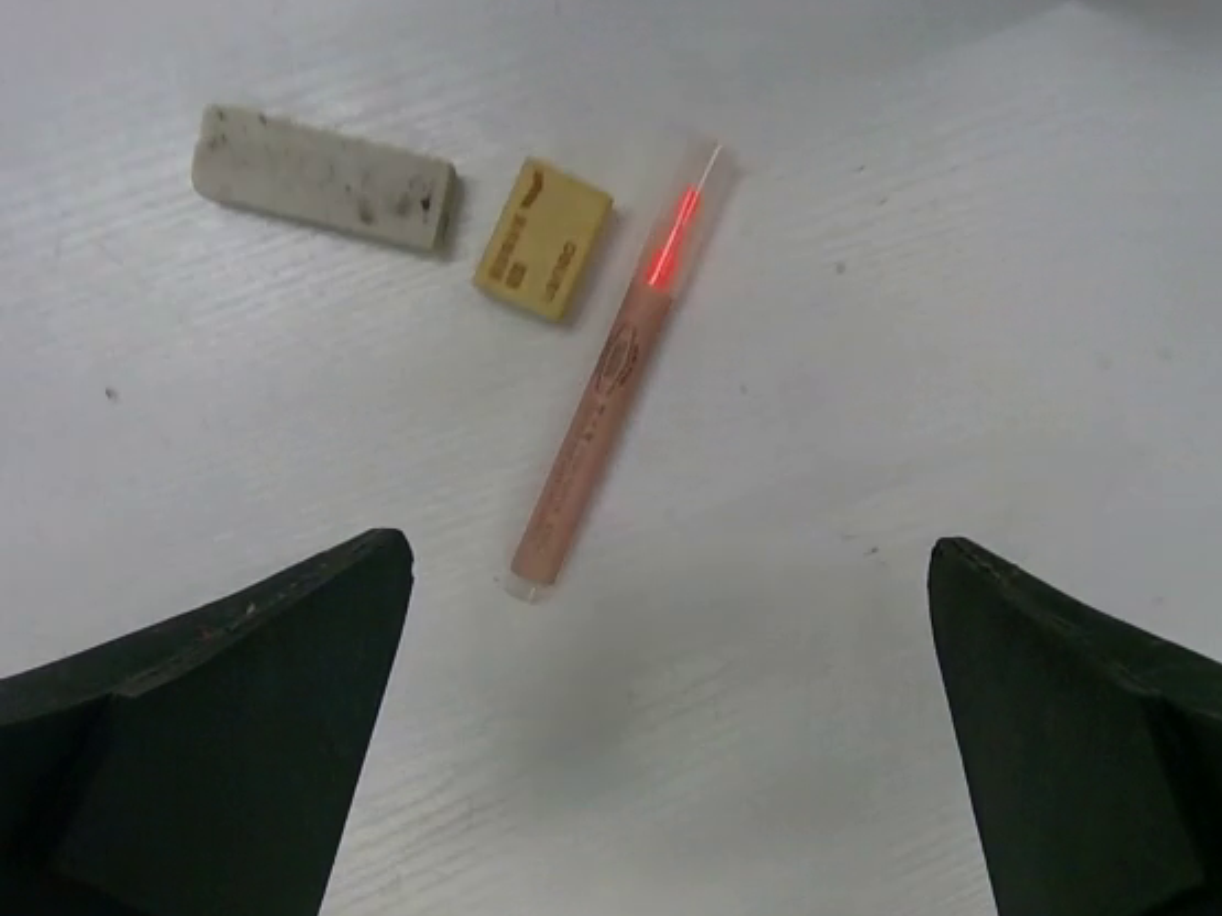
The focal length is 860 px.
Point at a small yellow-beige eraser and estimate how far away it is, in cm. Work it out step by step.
Location: (544, 238)
Opposite edges: (516, 307), (572, 177)
Size in pixels = √((572 − 516)² + (307 − 177)²) = 142 px
Physical size ≈ 3.2 cm
Depth = focal length × physical size ÷ size in pixels = 860 × 3.2 ÷ 142 = 19.4 cm
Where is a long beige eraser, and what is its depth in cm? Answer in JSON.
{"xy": [324, 179], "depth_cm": 18.9}
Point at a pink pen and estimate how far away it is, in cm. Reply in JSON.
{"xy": [606, 384], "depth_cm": 20.4}
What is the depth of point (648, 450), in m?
0.213
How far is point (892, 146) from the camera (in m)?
0.215
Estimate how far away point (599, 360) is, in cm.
20.4
